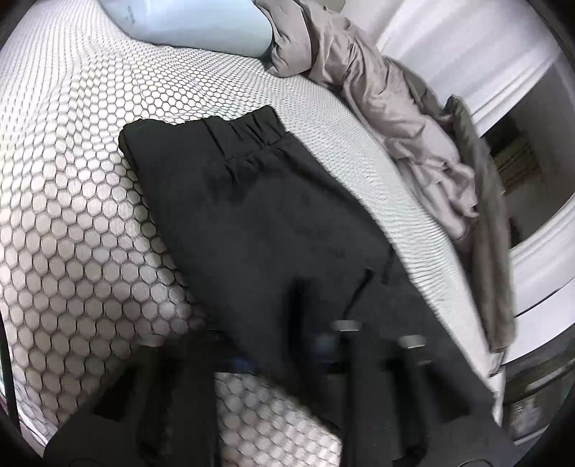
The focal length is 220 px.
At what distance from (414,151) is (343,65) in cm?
31.1

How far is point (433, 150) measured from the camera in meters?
0.492

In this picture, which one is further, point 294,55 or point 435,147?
point 435,147

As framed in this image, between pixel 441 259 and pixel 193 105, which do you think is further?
pixel 441 259

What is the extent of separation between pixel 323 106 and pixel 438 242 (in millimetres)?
467

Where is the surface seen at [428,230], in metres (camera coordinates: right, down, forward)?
(0.378, 0.002, 0.480)

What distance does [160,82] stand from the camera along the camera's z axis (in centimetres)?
16.2

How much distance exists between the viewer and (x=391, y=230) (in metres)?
0.318

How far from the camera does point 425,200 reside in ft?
1.770

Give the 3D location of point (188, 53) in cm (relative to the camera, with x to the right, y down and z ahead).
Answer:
(-13.9, -26.0, 22.6)

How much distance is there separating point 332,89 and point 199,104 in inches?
20.71

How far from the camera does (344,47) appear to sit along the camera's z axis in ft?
1.416

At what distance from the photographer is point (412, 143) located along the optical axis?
1.663ft

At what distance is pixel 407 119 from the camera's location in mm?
493

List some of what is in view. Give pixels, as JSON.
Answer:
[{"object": "pale blue pillow", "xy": [202, 24]}, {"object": "elastic waistband", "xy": [248, 129]}, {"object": "white honeycomb-patterned bedspread", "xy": [71, 222]}]

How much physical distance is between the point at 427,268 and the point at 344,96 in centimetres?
50.9

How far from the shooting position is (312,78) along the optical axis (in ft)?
1.644

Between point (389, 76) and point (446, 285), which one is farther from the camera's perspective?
point (389, 76)
